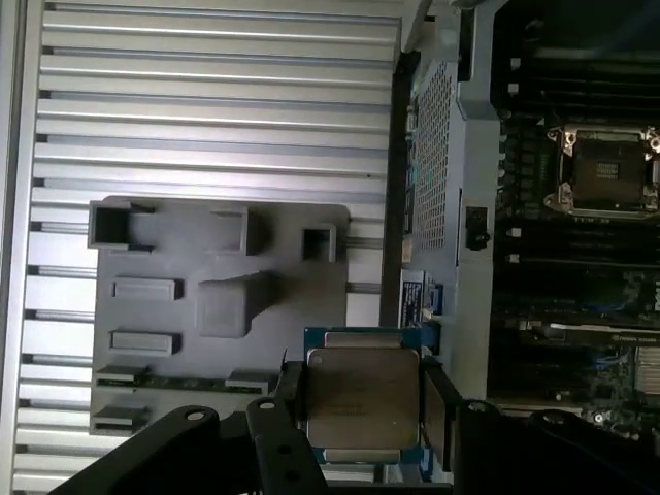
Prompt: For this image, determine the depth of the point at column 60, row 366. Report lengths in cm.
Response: 36.3 centimetres or so.

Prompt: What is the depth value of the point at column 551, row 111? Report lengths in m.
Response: The point at column 551, row 111 sits about 0.335 metres away.

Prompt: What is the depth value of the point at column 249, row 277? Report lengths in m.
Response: Looks like 0.267 metres.

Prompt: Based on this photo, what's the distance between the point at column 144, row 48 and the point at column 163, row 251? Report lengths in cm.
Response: Estimated: 18.4 centimetres.

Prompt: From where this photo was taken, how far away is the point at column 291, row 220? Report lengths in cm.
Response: I'd say 35.5 centimetres.

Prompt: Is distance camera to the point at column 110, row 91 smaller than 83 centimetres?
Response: Yes.

